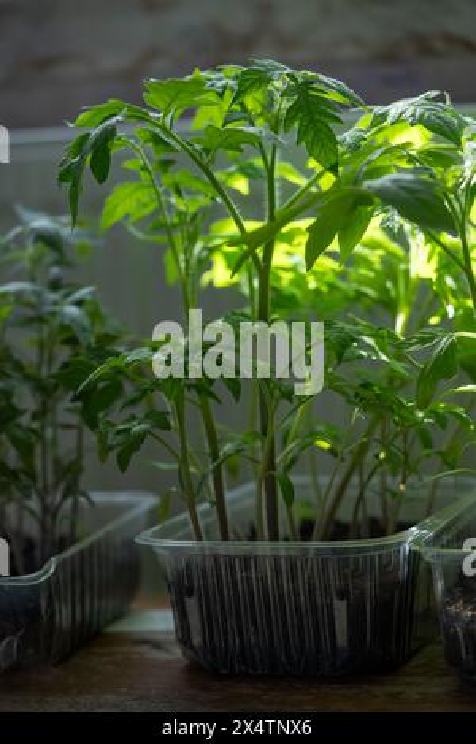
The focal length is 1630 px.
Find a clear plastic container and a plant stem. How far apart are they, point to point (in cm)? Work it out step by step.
Clear plastic container: pixel (294, 597), depth ≈ 76.4 cm
Plant stem: pixel (264, 391), depth ≈ 75.1 cm
Gap in the image plane ≈ 9.8 cm
Depth gap = 76.4 − 75.1 = 1.3 cm
Total distance = √(gap in the image plane² + depth gap²) = √(9.8² + 1.3²) = 9.9 cm
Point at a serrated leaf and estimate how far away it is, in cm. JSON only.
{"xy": [426, 115], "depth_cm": 68.0}
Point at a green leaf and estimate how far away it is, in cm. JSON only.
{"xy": [83, 154], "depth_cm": 68.8}
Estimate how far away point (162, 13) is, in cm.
105.5
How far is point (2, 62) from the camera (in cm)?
107.9
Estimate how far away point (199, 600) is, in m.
0.78
